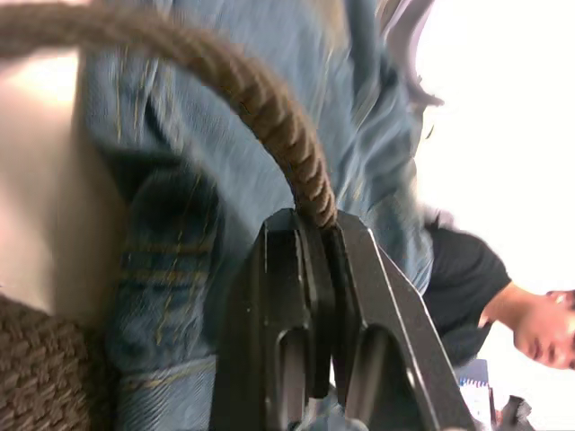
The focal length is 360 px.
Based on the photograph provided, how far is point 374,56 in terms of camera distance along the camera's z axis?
28.6 centimetres

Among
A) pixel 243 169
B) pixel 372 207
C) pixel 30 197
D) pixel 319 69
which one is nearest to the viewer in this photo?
pixel 30 197

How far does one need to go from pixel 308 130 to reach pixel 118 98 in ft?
0.187

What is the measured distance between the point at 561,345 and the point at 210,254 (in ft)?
3.626

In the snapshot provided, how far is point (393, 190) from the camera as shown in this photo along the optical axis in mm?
311

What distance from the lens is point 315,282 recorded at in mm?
64

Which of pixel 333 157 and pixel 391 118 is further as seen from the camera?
pixel 391 118

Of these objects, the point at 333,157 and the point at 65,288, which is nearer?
the point at 65,288

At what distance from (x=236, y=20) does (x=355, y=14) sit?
154mm

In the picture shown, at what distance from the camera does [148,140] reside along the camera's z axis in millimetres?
95

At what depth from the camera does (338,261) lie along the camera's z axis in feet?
0.223

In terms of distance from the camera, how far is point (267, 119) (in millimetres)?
62

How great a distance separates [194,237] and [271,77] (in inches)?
1.99

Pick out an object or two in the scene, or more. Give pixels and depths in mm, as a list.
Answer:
- belt (270,108): 61 mm

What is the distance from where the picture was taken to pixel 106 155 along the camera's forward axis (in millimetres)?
94

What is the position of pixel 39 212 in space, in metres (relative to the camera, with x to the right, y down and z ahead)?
(-0.059, 0.000, 0.084)

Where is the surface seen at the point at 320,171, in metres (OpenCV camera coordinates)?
(0.007, -0.008, 0.070)

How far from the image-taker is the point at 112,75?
9.1 centimetres
